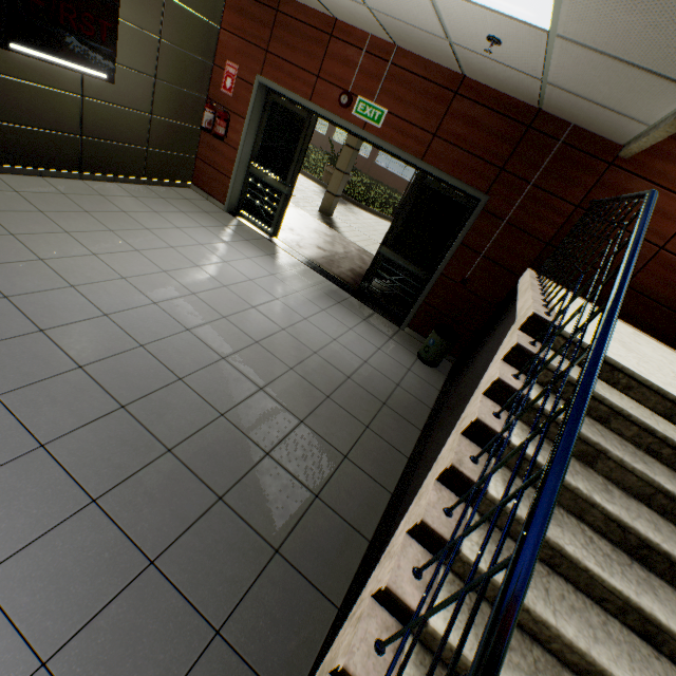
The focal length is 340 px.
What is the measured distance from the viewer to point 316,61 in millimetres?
4926

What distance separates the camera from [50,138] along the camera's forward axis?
4488 millimetres

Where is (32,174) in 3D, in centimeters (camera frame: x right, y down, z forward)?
(-411, -219, 454)

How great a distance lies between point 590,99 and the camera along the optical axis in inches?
118

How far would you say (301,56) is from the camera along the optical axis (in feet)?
16.4

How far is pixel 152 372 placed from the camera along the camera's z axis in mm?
2840

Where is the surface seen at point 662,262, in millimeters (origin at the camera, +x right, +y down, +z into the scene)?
(3731, -868, 3883)

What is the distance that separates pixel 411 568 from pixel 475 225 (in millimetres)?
4280

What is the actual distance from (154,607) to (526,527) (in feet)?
5.97

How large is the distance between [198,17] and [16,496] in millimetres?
6556

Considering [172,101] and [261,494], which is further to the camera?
[172,101]

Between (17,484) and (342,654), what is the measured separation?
6.32 feet

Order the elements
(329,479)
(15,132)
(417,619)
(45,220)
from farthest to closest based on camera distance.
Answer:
(15,132) > (45,220) > (329,479) > (417,619)

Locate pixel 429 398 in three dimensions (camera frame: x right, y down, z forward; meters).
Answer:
(1.16, 0.77, 4.29)

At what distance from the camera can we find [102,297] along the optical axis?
10.8ft

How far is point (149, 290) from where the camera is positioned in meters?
3.67

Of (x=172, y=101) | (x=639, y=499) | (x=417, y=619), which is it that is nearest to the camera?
(x=417, y=619)

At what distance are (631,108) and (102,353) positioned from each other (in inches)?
188

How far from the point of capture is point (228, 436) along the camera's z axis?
2.66 m

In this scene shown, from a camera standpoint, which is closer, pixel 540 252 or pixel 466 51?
pixel 466 51

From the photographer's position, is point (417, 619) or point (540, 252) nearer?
point (417, 619)

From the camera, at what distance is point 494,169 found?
14.2 ft

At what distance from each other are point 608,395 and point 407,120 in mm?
4198
